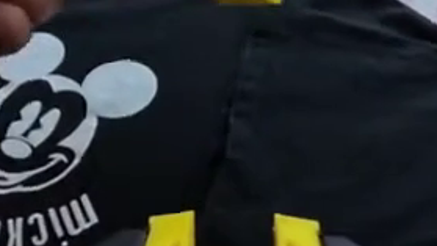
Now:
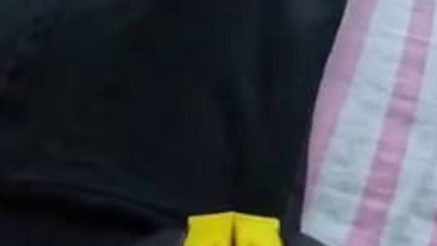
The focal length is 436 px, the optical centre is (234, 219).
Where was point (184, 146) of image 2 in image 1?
out of view
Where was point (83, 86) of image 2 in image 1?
[303, 178]
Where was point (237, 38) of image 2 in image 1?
[431, 157]
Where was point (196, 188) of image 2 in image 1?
out of view
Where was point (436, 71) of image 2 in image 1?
out of view
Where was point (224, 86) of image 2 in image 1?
[429, 203]
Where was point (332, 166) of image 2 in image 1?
out of view
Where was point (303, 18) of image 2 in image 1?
out of view
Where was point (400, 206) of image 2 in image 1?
out of view
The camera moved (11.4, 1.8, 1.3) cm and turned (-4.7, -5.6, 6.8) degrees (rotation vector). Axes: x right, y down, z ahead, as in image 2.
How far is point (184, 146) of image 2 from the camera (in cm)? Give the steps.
Same point in image 1: out of view, so can't triangulate
Depth ≈ 16.5 cm
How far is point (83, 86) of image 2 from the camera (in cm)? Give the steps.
Same point in image 1: (303, 178)
Lens distortion: too large to triangulate
Depth ≈ 18.1 cm
